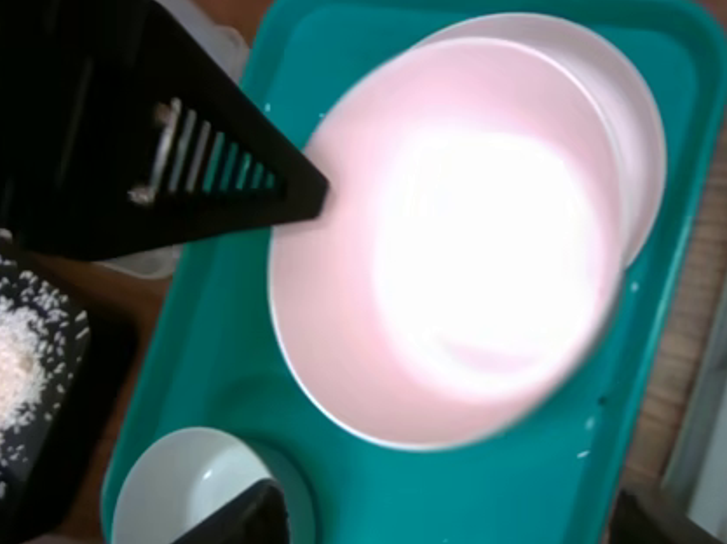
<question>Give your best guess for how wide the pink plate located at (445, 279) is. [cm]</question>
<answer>10.4 centimetres.</answer>
